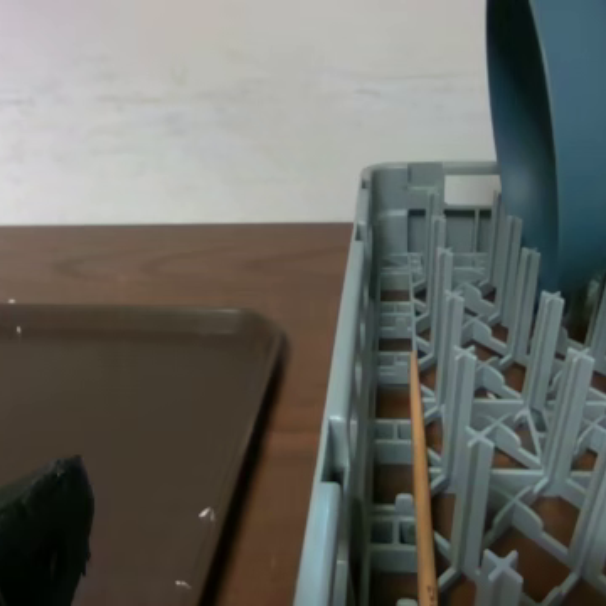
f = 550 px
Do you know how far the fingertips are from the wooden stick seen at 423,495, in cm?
19 cm.
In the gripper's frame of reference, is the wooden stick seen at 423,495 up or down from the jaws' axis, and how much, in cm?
13 cm down.
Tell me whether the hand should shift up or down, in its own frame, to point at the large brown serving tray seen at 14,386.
Down.
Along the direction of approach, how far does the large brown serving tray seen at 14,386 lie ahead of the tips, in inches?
10 in.
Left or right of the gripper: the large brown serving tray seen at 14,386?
Left.
